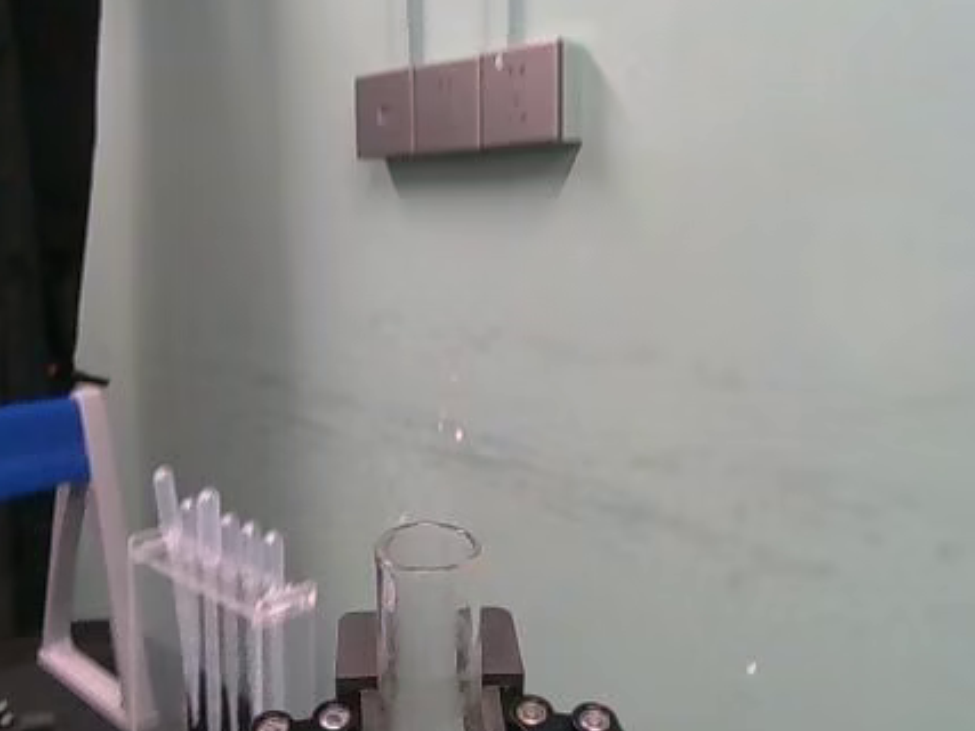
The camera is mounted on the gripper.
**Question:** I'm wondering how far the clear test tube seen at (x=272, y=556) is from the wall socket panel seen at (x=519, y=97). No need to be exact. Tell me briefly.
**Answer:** Approximately 44 centimeters.

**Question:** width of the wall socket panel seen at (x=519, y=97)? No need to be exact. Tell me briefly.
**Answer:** 8 centimeters or so.

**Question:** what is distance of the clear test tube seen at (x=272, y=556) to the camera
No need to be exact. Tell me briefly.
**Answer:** Roughly 55 centimeters.

